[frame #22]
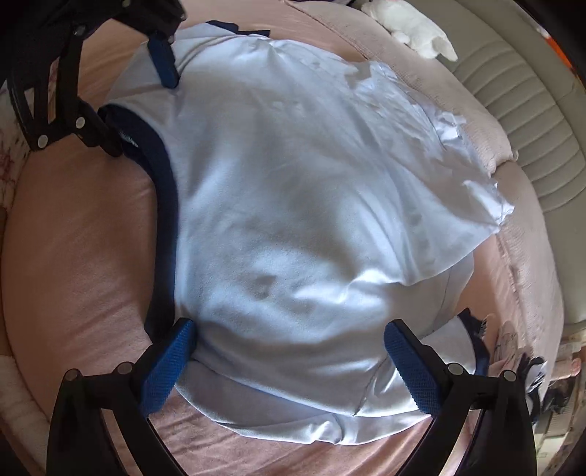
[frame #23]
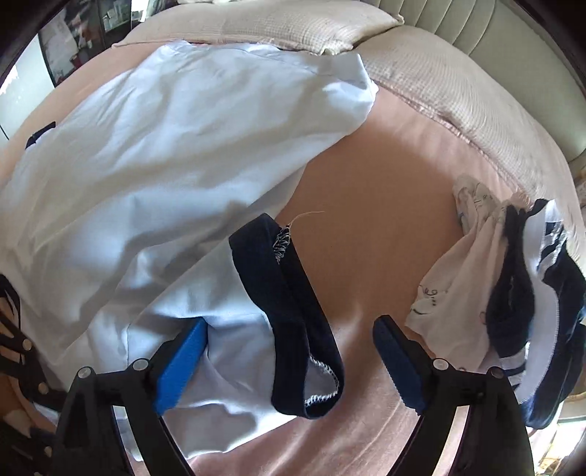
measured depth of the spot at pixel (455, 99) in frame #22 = 21.8 cm
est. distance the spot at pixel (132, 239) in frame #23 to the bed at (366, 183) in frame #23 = 16.1 cm
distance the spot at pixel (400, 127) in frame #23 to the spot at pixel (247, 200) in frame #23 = 17.9 cm
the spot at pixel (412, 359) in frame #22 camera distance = 7.9 cm
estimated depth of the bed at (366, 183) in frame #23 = 15.0 cm
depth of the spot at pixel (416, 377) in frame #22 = 7.2 cm
